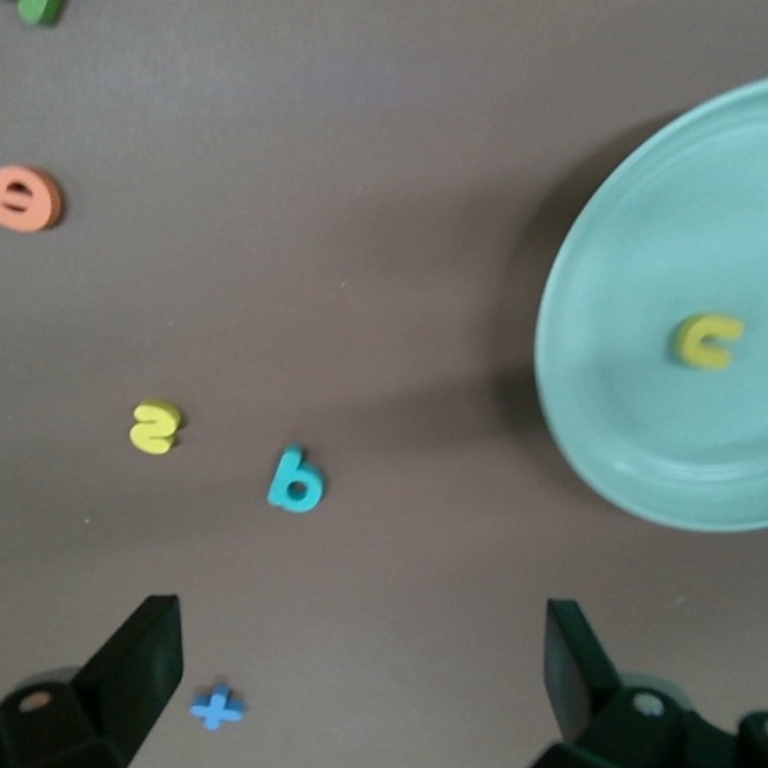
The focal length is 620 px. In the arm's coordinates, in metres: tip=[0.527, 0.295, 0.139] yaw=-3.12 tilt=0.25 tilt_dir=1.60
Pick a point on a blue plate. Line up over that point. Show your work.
Blue plate: pixel (767, 209)
Spot straight below the gripper: (382, 404)
Offset right in the image ~ 0.165 m
Offset up in the image ~ 0.091 m
Image right, in the arm's axes = (cos(yaw), sin(yaw)) = (cos(-3.12), sin(-3.12)) = (-1.000, -0.022)
Image up, in the arm's axes = (-sin(yaw), cos(yaw)) = (0.022, -1.000)
Move = offset right * image right + offset up * image up = 0.165 * (-1.000, -0.022) + 0.091 * (0.022, -1.000) = (-0.163, -0.095) m
Goal = tip + move = (0.527, 0.295) + (-0.163, -0.095) = (0.364, 0.200) m
Distance to move = sqrt((-0.163)**2 + (-0.095)**2) = 0.189 m
Already lined up (within 0.02 m)? 0.189 >= 0.02, so no
